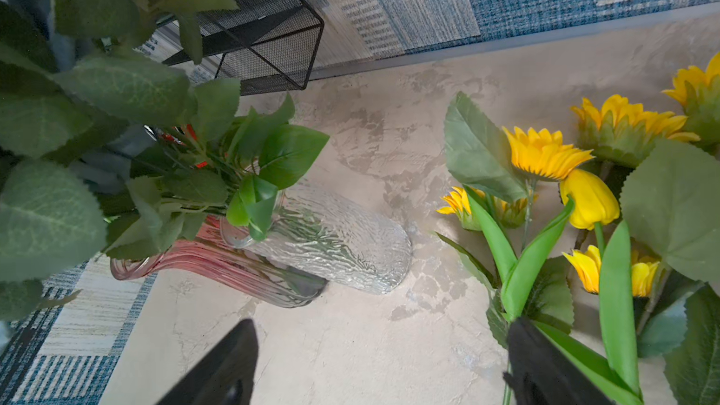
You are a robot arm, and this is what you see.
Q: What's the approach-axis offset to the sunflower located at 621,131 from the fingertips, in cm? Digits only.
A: 17.9
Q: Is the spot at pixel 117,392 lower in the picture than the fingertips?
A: yes
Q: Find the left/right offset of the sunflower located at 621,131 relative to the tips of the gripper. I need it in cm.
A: right: 19.3
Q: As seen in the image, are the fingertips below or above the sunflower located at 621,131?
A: below
